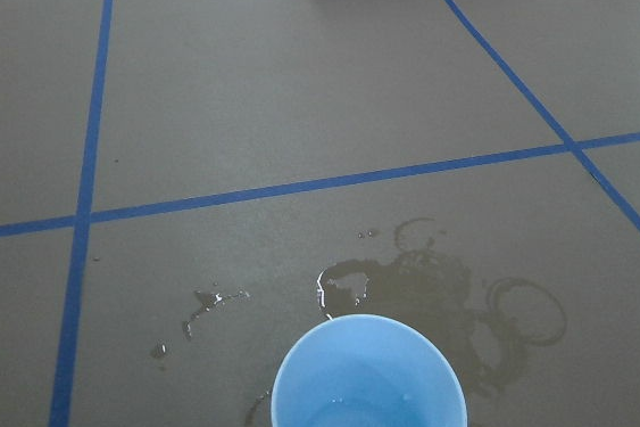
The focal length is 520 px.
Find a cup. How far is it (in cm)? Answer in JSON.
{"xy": [364, 377], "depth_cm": 25.8}
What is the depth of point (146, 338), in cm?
31.0
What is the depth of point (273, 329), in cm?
31.8
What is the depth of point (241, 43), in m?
0.550
